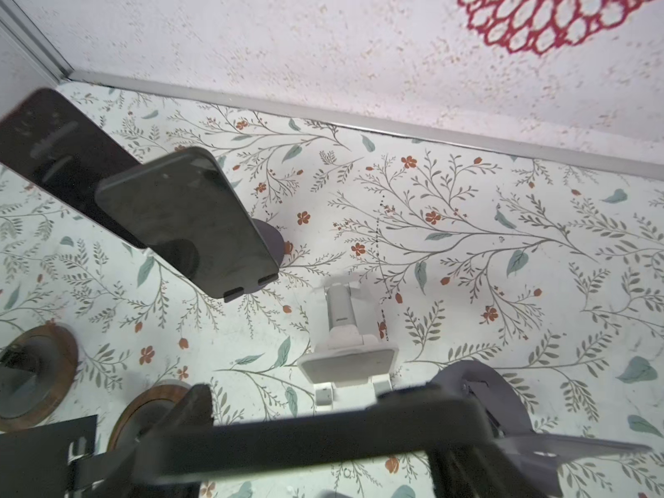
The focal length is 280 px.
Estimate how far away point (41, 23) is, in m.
0.462
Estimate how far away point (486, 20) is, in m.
0.276
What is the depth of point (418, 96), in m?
0.365
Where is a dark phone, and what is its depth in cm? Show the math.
Pixel: (47, 140)
Edges: (59, 199), (102, 131)
Span in the image = √((102 - 59)² + (199 - 131)²) = 80 px
Physical span ≈ 7.0 cm
Depth = focal length · physical span / span in the image = 280 · 7.0 / 80 = 24.5 cm
